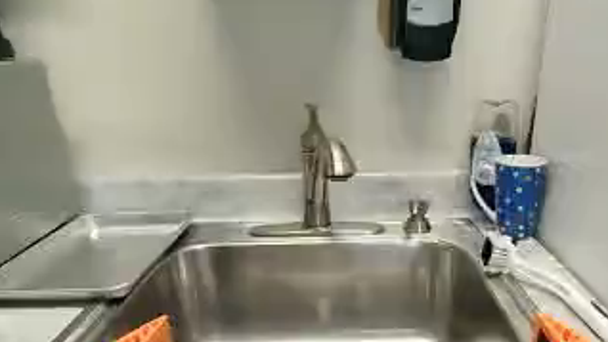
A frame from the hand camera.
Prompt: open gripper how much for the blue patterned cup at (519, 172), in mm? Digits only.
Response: 81

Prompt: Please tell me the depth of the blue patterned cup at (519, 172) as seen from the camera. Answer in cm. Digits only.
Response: 78

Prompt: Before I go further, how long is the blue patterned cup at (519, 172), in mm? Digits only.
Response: 146

